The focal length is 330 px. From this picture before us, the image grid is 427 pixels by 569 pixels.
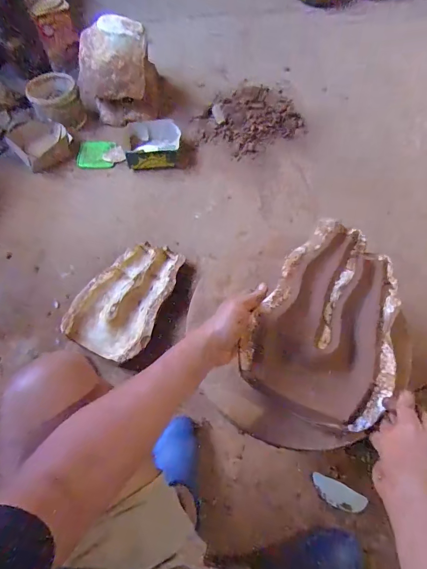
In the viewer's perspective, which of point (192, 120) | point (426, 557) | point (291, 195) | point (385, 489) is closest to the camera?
point (426, 557)

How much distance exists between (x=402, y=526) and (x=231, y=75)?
5.002 ft

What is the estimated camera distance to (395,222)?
1.12 meters

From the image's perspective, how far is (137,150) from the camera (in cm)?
115.6

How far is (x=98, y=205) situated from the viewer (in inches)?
42.96

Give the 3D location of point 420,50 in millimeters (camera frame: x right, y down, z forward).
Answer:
(829, -940, 1341)

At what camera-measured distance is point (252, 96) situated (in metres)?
1.25

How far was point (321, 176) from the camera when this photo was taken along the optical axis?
1.15 meters

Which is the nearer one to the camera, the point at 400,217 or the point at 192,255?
the point at 192,255

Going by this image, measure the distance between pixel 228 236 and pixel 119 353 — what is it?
18.77 inches

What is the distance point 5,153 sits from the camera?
116.2 cm

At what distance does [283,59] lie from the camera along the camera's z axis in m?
1.38

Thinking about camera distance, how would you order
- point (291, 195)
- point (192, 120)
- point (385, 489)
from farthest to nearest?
point (192, 120), point (291, 195), point (385, 489)

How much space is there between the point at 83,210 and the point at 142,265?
315 mm

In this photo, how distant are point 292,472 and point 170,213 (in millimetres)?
802

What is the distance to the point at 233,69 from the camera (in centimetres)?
138.6

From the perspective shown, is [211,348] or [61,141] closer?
[211,348]

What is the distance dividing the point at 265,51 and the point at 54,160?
37.82 inches

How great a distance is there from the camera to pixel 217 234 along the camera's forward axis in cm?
104.7

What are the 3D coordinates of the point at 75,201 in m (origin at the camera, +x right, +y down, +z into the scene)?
(-0.449, -0.271, 1.092)

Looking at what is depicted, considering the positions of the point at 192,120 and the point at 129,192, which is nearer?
the point at 129,192

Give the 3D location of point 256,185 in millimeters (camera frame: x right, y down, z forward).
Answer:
(142, -329, 1114)

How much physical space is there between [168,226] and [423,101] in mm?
1215
